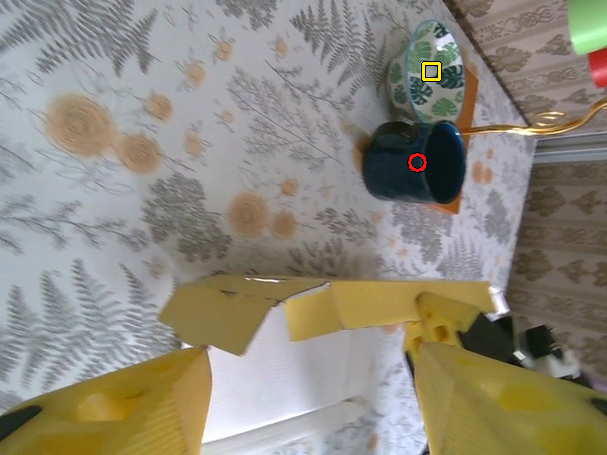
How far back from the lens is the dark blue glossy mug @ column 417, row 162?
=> 36.8 cm
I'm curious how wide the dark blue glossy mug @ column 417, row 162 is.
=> 8.3 cm
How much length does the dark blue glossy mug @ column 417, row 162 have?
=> 11.7 cm
